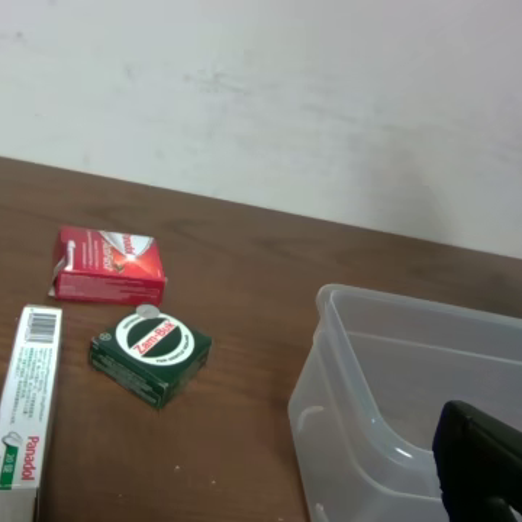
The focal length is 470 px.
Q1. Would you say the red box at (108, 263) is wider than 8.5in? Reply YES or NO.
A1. NO

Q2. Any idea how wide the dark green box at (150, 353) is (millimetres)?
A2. 64mm

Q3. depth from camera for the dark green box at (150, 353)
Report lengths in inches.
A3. 12.6in

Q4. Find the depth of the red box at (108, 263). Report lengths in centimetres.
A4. 38.5cm

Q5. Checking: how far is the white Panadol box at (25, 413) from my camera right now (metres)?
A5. 0.226m

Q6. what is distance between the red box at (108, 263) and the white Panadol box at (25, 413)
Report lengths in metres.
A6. 0.176m

